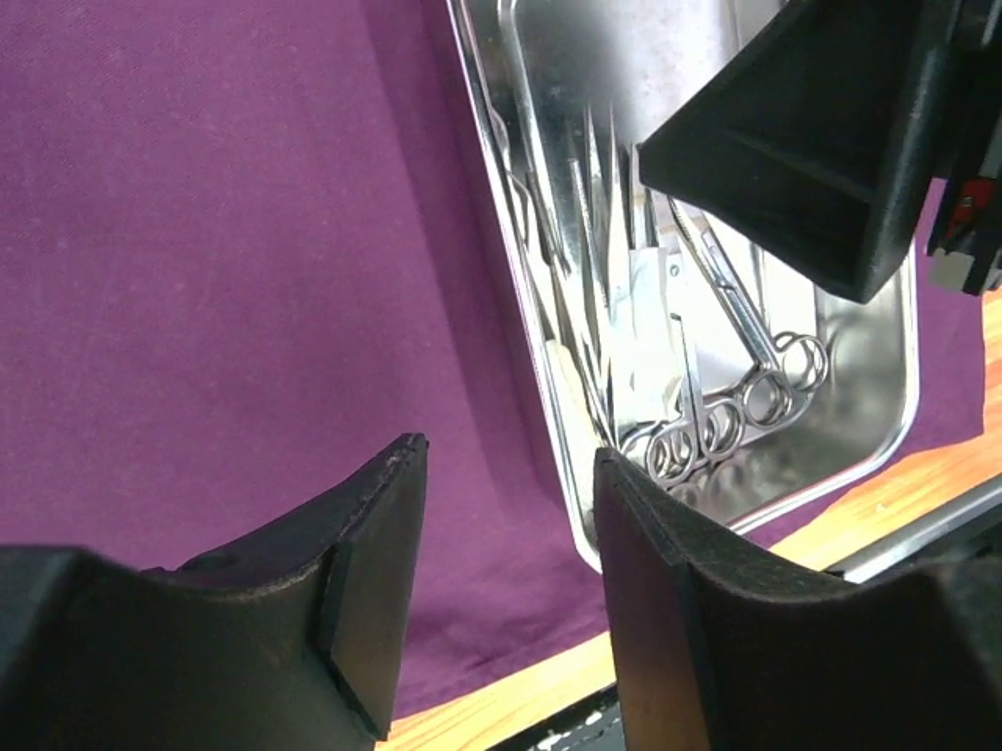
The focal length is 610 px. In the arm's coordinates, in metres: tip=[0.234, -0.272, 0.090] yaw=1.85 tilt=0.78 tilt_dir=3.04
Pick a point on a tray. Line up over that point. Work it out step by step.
Tray: at (623, 61)
Where the gripper would land: (436, 399)
Offset right in the image ≈ 0.066 m
Offset up in the image ≈ 0.122 m
Image right, in the arm's axes = (cos(yaw), sin(yaw)) = (cos(1.85), sin(1.85)) = (-0.276, 0.961)
Image up, in the arm's axes = (-sin(yaw), cos(yaw)) = (-0.961, -0.276)
Move = offset right × image right + offset up × image up = 0.066 × (-0.276, 0.961) + 0.122 × (-0.961, -0.276) = (-0.135, 0.030) m
New position = tip + move = (0.234, -0.272) + (-0.135, 0.030) = (0.099, -0.242) m
Length of the move = √((-0.135)² + 0.030²) = 0.138 m
Lined up to begin with (within 0.02 m)? 0.138 ≥ 0.02, so no
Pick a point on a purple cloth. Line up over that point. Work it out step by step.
Purple cloth: at (248, 290)
Where the gripper would land: (436, 399)
Offset right in the image ≈ -0.061 m
Offset up in the image ≈ 0.038 m
Image right, in the arm's axes = (cos(yaw), sin(yaw)) = (cos(1.85), sin(1.85)) = (-0.276, 0.961)
Image up, in the arm's axes = (-sin(yaw), cos(yaw)) = (-0.961, -0.276)
Move = offset right × image right + offset up × image up = -0.061 × (-0.276, 0.961) + 0.038 × (-0.961, -0.276) = (-0.020, -0.069) m
New position = tip + move = (0.234, -0.272) + (-0.020, -0.069) = (0.214, -0.341) m
Length of the move = √((-0.020)² + (-0.069)²) = 0.072 m
Lined up to begin with (within 0.02 m)? 0.072 ≥ 0.02, so no
